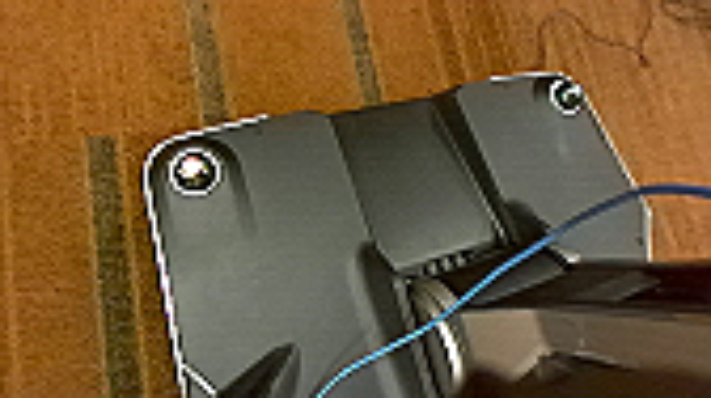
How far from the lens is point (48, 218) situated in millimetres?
629

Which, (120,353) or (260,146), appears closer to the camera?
(260,146)

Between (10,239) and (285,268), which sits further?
(10,239)

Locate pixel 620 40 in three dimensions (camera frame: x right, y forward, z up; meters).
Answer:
(0.732, 1.057, 0.440)

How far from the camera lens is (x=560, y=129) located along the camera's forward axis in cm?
57.2

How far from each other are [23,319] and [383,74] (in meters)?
0.783

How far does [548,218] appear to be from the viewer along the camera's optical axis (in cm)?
51.8

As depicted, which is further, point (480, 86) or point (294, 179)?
point (480, 86)

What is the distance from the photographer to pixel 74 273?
0.625 meters

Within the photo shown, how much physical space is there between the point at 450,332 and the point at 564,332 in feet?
0.346

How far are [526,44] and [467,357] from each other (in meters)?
0.897

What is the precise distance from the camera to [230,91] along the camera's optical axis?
0.742 metres

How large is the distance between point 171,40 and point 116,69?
113 mm

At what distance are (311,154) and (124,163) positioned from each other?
1.326ft

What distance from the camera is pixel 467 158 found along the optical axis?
0.545 metres

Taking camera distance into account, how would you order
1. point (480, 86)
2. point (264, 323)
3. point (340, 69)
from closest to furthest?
point (264, 323)
point (480, 86)
point (340, 69)

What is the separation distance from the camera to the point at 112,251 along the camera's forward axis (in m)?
0.643

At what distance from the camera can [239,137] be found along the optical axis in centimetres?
45.7

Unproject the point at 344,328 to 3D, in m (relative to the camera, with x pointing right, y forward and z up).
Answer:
(-0.011, 0.408, -0.137)

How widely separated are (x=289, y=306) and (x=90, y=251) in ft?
1.423

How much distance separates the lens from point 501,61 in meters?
0.943

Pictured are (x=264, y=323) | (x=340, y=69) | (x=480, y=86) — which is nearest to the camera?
(x=264, y=323)

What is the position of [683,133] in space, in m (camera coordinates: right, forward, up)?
(0.923, 1.074, 0.185)
